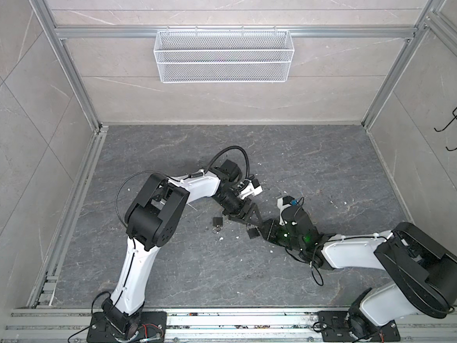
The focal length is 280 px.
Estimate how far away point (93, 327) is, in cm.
74.4
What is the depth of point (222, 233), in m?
0.918
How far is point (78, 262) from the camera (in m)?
0.860
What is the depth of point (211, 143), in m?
1.170
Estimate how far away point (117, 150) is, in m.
1.146
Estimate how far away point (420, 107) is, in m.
0.966
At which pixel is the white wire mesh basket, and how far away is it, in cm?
(179, 59), 90.3 cm
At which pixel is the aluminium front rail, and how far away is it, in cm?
(195, 338), 74.2 cm
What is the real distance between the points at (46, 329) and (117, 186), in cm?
45.0
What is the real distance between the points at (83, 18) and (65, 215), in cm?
67.5
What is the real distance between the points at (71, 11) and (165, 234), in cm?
77.8
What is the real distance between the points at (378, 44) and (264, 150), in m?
0.548
